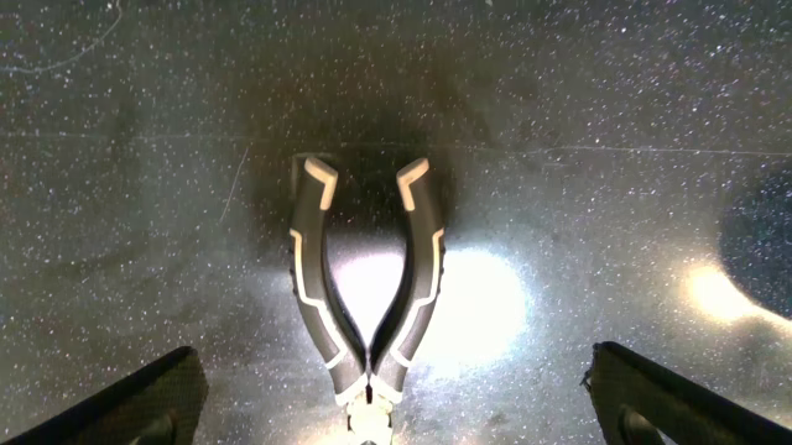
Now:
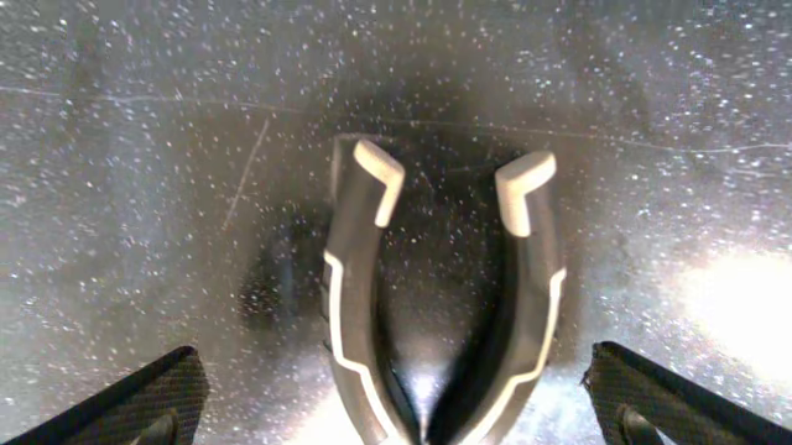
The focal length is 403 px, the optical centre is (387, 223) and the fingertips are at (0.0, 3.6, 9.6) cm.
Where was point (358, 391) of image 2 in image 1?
[317, 319]
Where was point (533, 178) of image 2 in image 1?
[414, 174]
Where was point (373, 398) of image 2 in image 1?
[327, 324]
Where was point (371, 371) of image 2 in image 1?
[326, 306]
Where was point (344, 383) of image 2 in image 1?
[308, 316]
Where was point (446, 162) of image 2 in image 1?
[365, 168]
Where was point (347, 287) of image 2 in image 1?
[305, 250]
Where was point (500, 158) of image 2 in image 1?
[399, 164]
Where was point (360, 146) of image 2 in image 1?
[308, 160]
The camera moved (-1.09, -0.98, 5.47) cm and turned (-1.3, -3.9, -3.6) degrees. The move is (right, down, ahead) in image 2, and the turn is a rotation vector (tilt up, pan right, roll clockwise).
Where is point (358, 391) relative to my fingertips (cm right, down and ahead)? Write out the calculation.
In image 1: (317, 319)
Lens distortion: small
With the camera's turn undone = (317, 319) rotated by (1.3, 3.9, 3.6) degrees = (340, 305)
Shift in y = 305 - 391 = -86 px
Pixels from centre = 305 - 223 = 82 px
Depth = (focal length * move down - pixels from centre * move ahead) / shift = (403 * (-0.98) - 82 * 5.47) / (-86) = (-394.94 - 448.54) / (-86) = -843.48 / (-86) = 9.8 cm
Right of the camera = (x - centre x) * depth / focal length = (358 - 387) * 9.8 / 403 = -0.7 cm
Down from the camera = (y - centre y) * depth / focal length = (391 - 223) * 9.8 / 403 = 4.1 cm
Offset = (right, down, depth) - fingertips = (-0.7, 4.1, 9.8) - (0.0, 3.6, 9.6) = (-0.7, 0.5, 0.2) cm
Would closing now pinch that exact spot? yes
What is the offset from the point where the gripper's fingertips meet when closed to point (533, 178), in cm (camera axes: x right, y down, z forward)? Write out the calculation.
In image 1: (414, 174)
Lens distortion: small
With the camera's turn undone = (414, 174) rotated by (1.3, 3.9, 3.6) degrees = (445, 167)
Shift in x = 445 - 533 = -88 px
Pixels from centre = 445 - 387 = 58 px
Depth = (focal length * move right - pixels from centre * move ahead) / shift = (403 * (-1.09) - 58 * 5.47) / (-88) = (-439.27 - 317.26) / (-88) = -756.53 / (-88) = 8.6 cm
Right of the camera = (x - centre x) * depth / focal length = (533 - 387) * 8.6 / 403 = 3.1 cm
Down from the camera = (y - centre y) * depth / focal length = (178 - 223) * 8.6 / 403 = -1.0 cm
Offset = (right, down, depth) - fingertips = (3.1, -1.0, 8.6) - (0.0, 3.6, 9.6) = (3.1, -4.6, -1.0) cm
Would closing now pinch that exact spot? no
